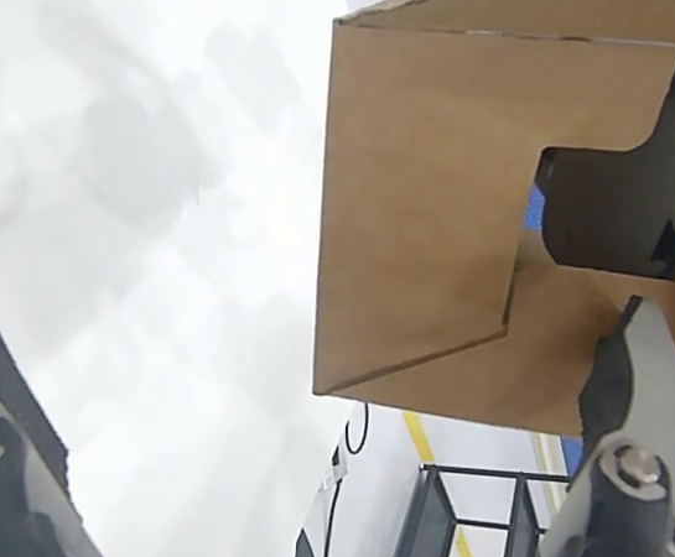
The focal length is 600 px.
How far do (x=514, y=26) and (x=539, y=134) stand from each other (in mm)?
19

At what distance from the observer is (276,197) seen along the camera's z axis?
1.629 feet

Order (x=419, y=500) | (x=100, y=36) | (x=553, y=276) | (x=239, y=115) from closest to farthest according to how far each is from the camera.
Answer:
(x=553, y=276), (x=100, y=36), (x=239, y=115), (x=419, y=500)

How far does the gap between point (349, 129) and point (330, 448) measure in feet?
1.648

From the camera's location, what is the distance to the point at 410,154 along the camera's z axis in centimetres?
10.5

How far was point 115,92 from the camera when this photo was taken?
34.2 cm

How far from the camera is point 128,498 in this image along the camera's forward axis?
34.0 cm

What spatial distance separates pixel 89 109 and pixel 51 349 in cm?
13.4

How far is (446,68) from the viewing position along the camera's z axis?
0.096 meters

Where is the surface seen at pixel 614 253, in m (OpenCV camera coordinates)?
(0.064, -0.006, 0.138)

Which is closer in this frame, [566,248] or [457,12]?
[457,12]

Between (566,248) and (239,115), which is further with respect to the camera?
(239,115)

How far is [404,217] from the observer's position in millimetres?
112

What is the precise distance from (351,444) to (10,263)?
1.708 metres

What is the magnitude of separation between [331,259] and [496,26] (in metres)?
0.052

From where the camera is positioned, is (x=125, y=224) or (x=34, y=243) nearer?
(x=34, y=243)

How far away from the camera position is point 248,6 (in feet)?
1.530

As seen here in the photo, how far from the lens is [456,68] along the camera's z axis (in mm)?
95

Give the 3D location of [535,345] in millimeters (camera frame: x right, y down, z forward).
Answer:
(41, 14, 125)

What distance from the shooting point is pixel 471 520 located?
8.516 ft

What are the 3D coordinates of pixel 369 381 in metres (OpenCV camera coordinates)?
(0.007, 0.023, 0.132)

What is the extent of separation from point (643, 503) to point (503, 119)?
0.203 ft

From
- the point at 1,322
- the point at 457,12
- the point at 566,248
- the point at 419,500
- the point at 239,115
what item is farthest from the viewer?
the point at 419,500
